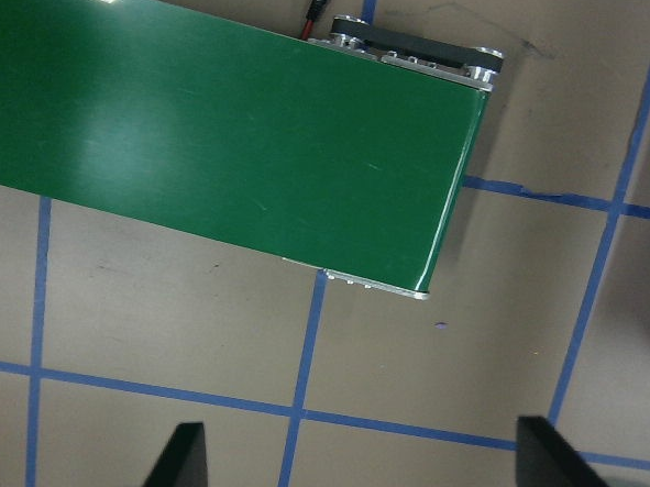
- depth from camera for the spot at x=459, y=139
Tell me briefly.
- I'd say 357 millimeters.
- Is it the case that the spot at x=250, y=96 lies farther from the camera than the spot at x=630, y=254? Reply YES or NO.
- NO
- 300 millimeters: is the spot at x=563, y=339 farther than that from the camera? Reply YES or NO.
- YES
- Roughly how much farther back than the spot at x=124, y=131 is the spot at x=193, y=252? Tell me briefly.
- About 91 millimeters further away.
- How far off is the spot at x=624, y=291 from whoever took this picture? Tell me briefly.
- That's 457 millimeters.
